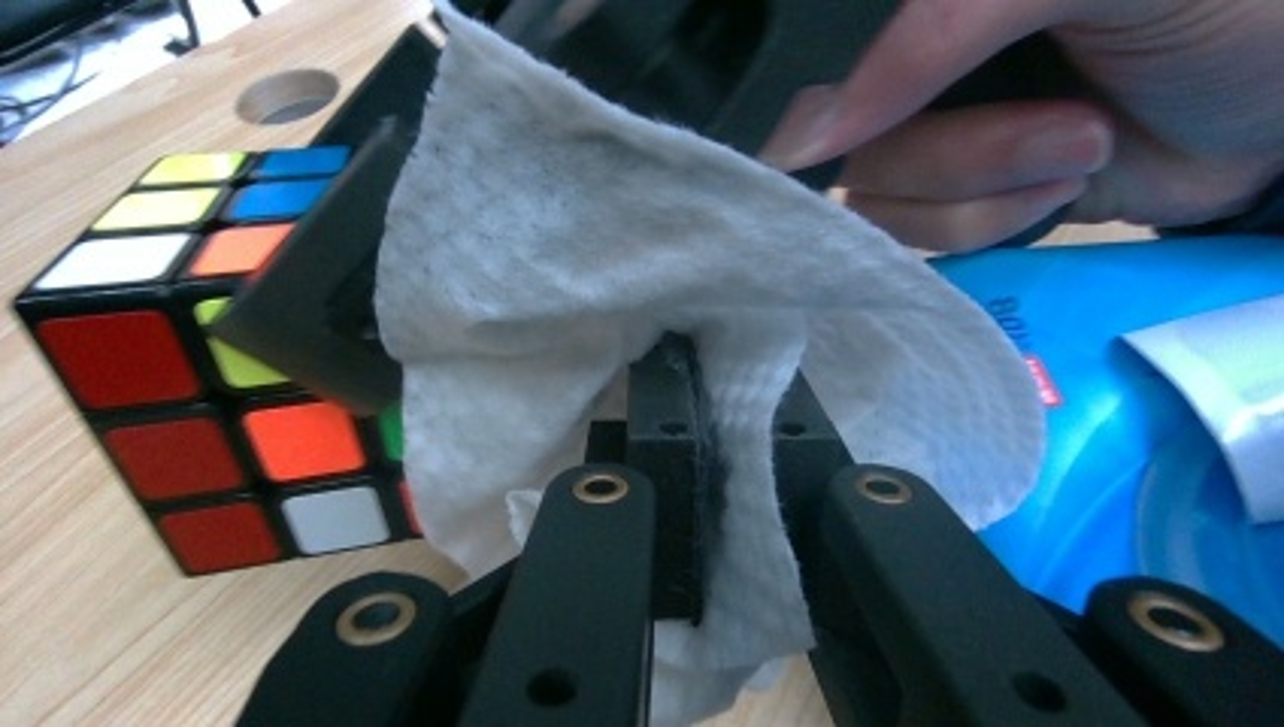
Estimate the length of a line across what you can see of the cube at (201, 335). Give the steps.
Physical span ≈ 7.5 cm
Endpoints: (167, 157), (247, 568)
Apparent span = sqrt((247 - 167)^2 + (568 - 157)^2) = 419 px
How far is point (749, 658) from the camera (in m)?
0.08
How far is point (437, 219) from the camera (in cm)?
6.9
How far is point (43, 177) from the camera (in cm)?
28.8
